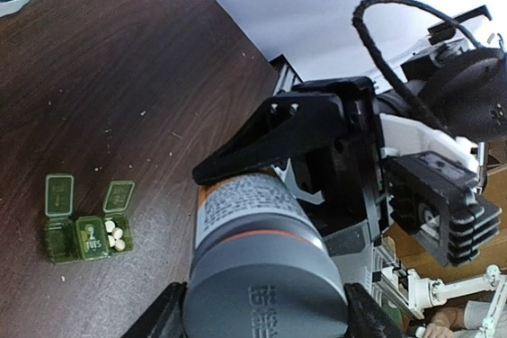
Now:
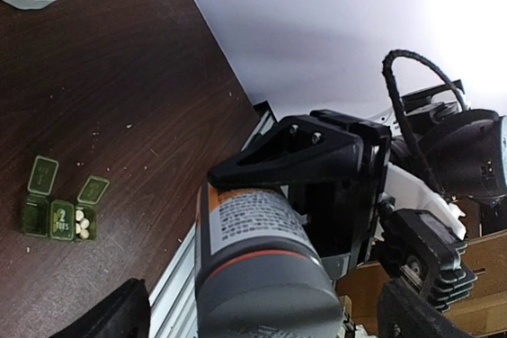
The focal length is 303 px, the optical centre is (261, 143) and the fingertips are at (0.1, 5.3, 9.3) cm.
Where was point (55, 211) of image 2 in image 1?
[82, 229]
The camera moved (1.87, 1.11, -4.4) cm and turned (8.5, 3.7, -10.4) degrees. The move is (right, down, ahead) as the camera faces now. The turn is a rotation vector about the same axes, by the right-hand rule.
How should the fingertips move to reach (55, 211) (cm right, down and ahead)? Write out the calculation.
In image 1: (82, 229)
Lens distortion: too large to triangulate
Estimated depth ≈ 25.7 cm
Right of the camera ≈ -21.2 cm
Down from the camera ≈ 7.0 cm
From the fingertips = (right, down, depth) − fingertips = (-21.2, 7.0, 25.7) − (0.1, 5.3, 9.3) = (-21.3, 1.7, 16.4) cm
Between the fingers? no
